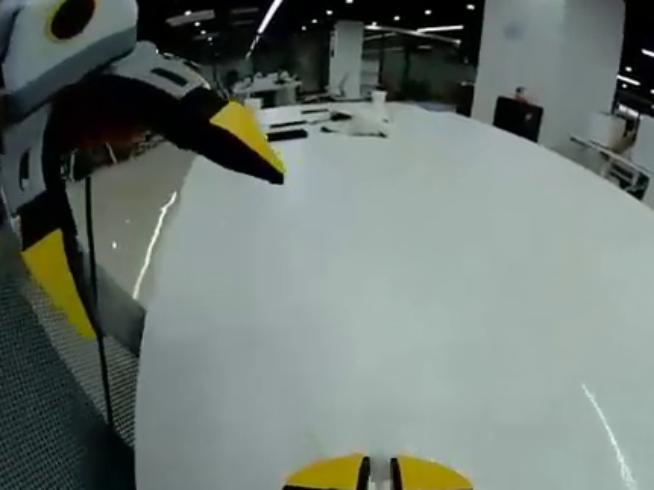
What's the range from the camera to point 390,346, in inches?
9.1 inches
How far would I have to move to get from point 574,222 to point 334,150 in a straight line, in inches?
20.3 inches
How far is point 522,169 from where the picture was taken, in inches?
26.9 inches
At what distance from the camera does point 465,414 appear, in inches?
6.9 inches
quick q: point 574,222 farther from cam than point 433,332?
Yes
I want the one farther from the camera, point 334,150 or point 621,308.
Point 334,150
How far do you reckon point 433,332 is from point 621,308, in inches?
10.0 inches
